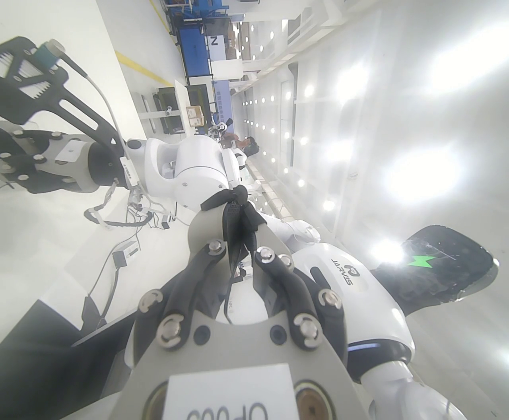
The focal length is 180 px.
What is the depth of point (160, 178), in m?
0.225
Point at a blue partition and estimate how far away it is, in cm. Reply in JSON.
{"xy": [196, 43], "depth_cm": 495.4}
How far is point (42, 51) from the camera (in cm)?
14.5
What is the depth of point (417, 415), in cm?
28.0
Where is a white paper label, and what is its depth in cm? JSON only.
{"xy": [228, 387], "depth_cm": 4.9}
